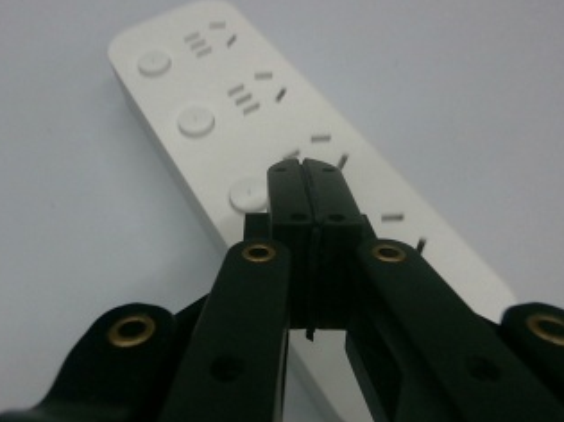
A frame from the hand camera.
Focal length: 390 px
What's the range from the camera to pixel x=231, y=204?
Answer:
~139 mm.
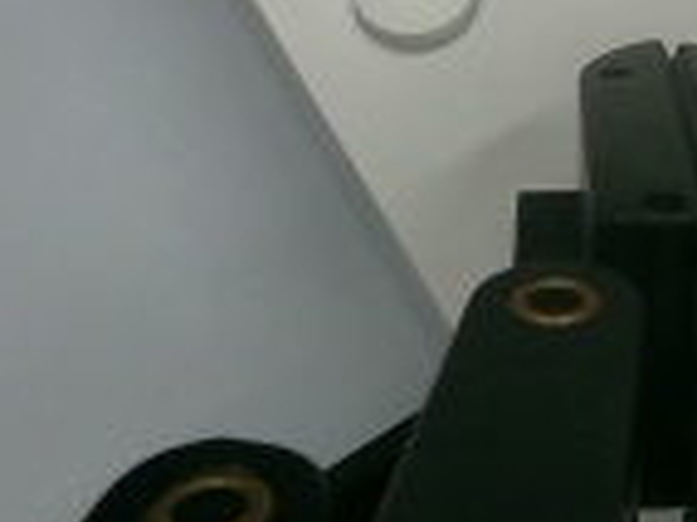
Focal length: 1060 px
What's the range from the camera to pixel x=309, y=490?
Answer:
~66 mm.
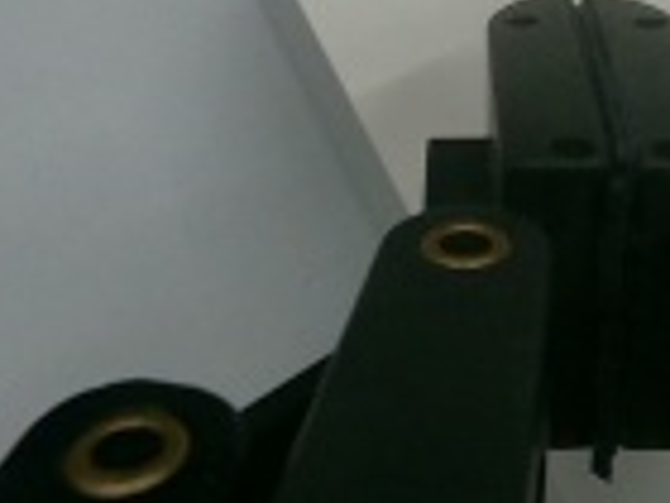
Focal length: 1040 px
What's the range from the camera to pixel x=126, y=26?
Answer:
~158 mm.
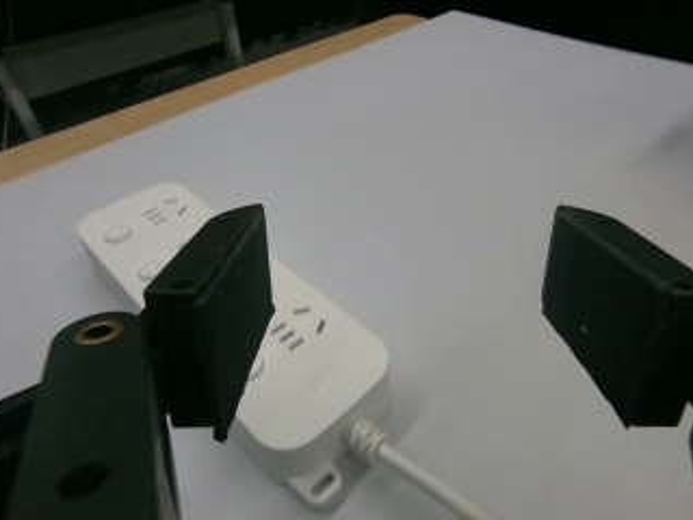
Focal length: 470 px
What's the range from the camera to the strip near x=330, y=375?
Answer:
~197 mm.
